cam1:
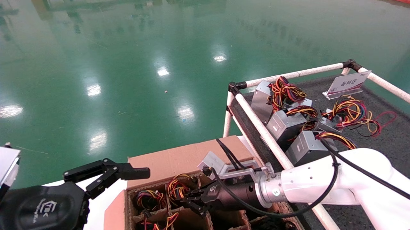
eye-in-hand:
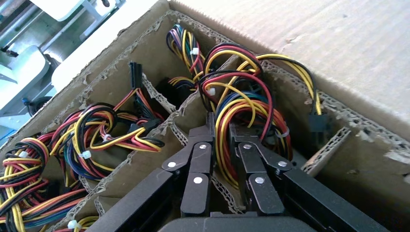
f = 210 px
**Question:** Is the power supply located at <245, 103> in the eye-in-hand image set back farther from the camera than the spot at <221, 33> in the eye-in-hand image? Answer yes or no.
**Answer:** no

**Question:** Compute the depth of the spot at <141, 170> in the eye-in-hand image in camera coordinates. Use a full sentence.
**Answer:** In camera coordinates, the spot at <141, 170> in the eye-in-hand image has a depth of 6.9 inches.

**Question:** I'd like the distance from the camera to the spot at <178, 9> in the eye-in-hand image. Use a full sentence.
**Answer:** The spot at <178, 9> in the eye-in-hand image lies at roughly 8.4 inches from the camera.

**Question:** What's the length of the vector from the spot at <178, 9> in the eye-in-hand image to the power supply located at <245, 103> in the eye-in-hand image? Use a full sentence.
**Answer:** The vector from the spot at <178, 9> in the eye-in-hand image to the power supply located at <245, 103> in the eye-in-hand image has a length of 5.4 inches.

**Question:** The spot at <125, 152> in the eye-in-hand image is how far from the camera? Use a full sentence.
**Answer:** Looking through the camera, the spot at <125, 152> in the eye-in-hand image is about 6.9 inches away.

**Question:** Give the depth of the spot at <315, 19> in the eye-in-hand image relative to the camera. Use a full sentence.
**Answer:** The camera is separated from the spot at <315, 19> in the eye-in-hand image by 6.1 inches.

